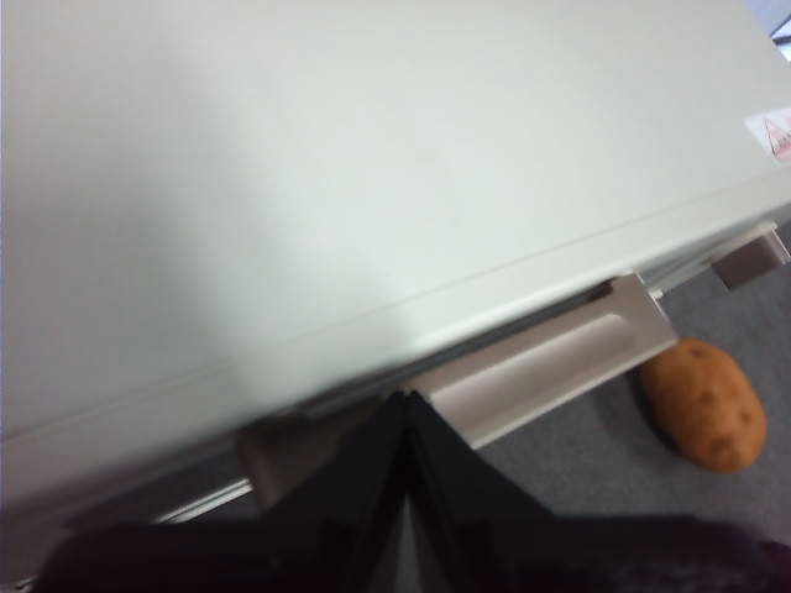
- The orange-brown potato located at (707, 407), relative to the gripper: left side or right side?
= right
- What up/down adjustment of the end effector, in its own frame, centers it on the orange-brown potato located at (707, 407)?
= 12.1 cm down
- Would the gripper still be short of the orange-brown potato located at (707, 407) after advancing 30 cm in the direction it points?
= no
